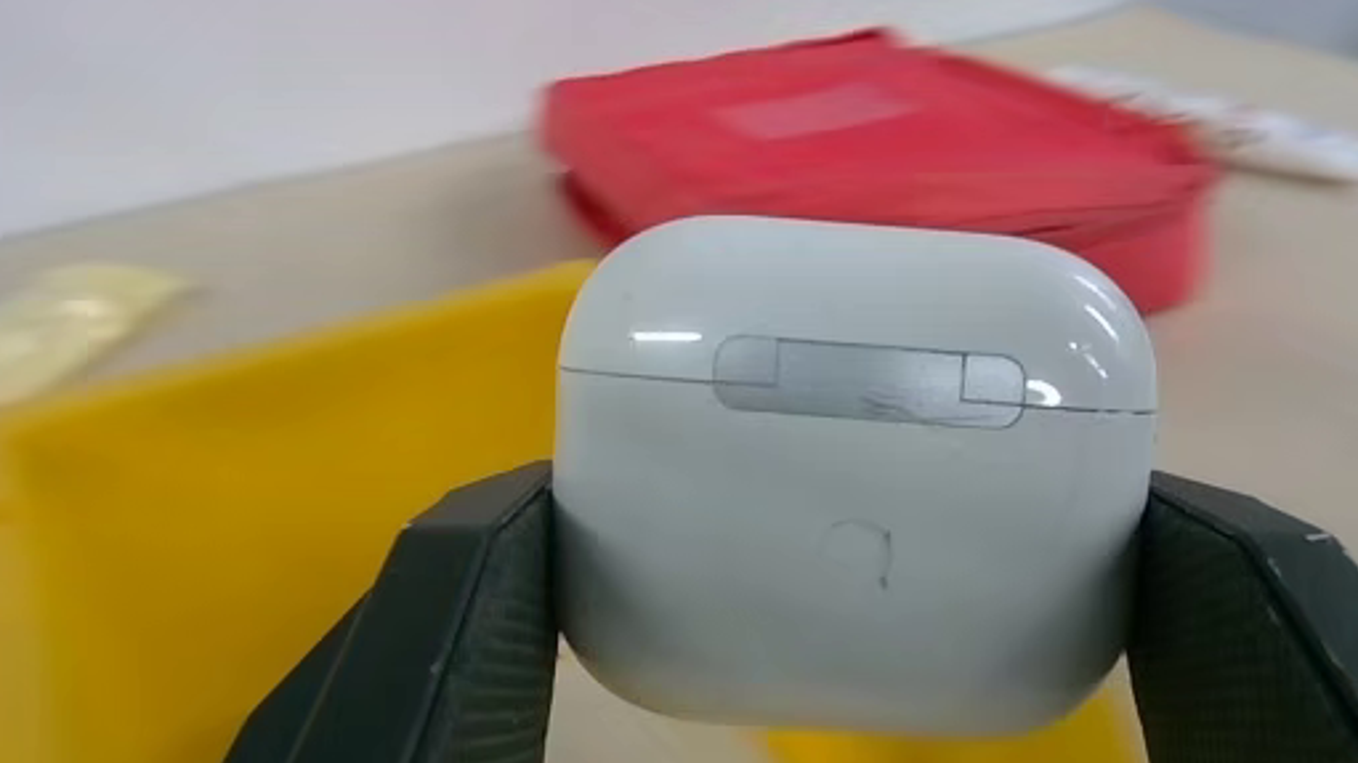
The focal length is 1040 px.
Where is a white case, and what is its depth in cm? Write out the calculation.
Location: (854, 477)
Endpoints: (553, 457), (1144, 499)
Size in pixels = sqrt((1144 - 553)**2 + (499 - 457)**2) = 592 px
Actual size ~ 5.0 cm
Distance from the camera = focal length * actual size / size in pixels = 1040 * 5.0 / 592 = 8.8 cm
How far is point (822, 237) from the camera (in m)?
0.087
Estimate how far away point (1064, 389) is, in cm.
8.3
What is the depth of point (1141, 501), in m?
0.088
